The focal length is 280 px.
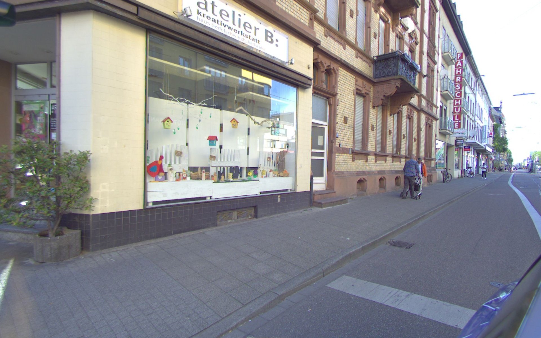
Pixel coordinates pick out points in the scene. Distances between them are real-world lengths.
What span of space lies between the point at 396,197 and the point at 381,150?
2.39 metres

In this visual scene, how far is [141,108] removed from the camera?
14.2ft

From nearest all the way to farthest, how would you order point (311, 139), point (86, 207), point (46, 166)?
point (46, 166) < point (86, 207) < point (311, 139)

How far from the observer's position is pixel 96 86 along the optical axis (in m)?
3.90

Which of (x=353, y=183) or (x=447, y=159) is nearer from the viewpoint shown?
(x=353, y=183)

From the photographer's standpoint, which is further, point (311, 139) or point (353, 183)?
point (353, 183)

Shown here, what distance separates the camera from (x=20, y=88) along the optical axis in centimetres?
588

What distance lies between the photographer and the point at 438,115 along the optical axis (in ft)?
64.5

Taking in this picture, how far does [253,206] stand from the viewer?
638cm

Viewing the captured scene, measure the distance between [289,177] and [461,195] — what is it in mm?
10830

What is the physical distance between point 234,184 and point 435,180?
60.3ft

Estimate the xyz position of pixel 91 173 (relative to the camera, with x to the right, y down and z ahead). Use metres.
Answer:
(-2.43, 0.10, 3.87)

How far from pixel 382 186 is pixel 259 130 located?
7.96m

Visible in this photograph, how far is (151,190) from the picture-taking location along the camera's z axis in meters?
4.53

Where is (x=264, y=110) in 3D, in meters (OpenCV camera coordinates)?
(-0.06, -1.62, 8.55)

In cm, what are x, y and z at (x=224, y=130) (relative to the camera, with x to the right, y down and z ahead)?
(-98, -79, 647)

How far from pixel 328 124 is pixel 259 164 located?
3.61 meters

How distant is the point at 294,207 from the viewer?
24.1 feet

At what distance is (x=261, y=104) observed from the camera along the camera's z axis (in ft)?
28.5

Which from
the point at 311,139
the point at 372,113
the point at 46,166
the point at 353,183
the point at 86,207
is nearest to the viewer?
the point at 46,166

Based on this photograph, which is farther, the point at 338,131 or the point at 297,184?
the point at 338,131

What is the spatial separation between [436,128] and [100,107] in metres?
21.5

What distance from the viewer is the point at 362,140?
11.4 m
